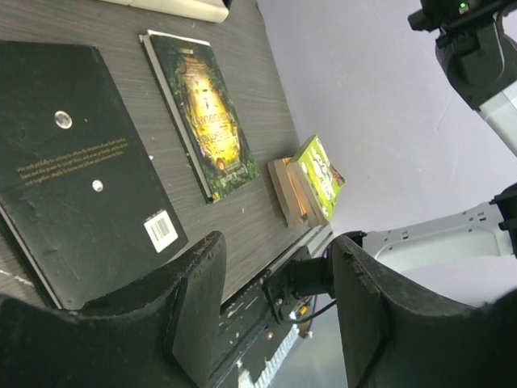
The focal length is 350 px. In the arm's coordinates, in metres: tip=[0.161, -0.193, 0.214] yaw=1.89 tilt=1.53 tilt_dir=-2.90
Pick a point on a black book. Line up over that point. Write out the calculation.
Black book: at (42, 139)
Going straight down, the gripper lands at: (24, 303)
Offset right in the image: about -0.036 m, after correcting for the viewing angle (in raw pixels, the point is right of the landing spot)
Offset up in the image: about 0.114 m
Image right, in the arm's axes = (cos(yaw), sin(yaw)) = (cos(1.89), sin(1.89)) = (-0.314, 0.949)
Image up, in the arm's axes = (-sin(yaw), cos(yaw)) = (-0.949, -0.314)
Move = offset right * image right + offset up * image up = -0.036 * (-0.314, 0.949) + 0.114 * (-0.949, -0.314) = (-0.097, -0.070) m
Goal = tip + move = (0.161, -0.193) + (-0.097, -0.070) = (0.064, -0.263) m
Length of the move = sqrt((-0.097)^2 + (-0.070)^2) = 0.120 m
Lined up to begin with (within 0.02 m)? 0.120 >= 0.02, so no
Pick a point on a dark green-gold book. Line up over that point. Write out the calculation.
Dark green-gold book: at (182, 60)
Going straight down, the gripper lands at: (24, 303)
Offset right in the image: about 0.059 m
Offset up in the image: about 0.339 m
Image right, in the arm's axes = (cos(yaw), sin(yaw)) = (cos(1.89), sin(1.89)) = (-0.314, 0.949)
Image up, in the arm's axes = (-sin(yaw), cos(yaw)) = (-0.949, -0.314)
Move = offset right * image right + offset up * image up = 0.059 * (-0.314, 0.949) + 0.339 * (-0.949, -0.314) = (-0.340, -0.050) m
Goal = tip + move = (0.161, -0.193) + (-0.340, -0.050) = (-0.179, -0.243) m
Length of the move = sqrt((-0.340)^2 + (-0.050)^2) = 0.344 m
Lined up to begin with (within 0.02 m)? 0.344 >= 0.02, so no
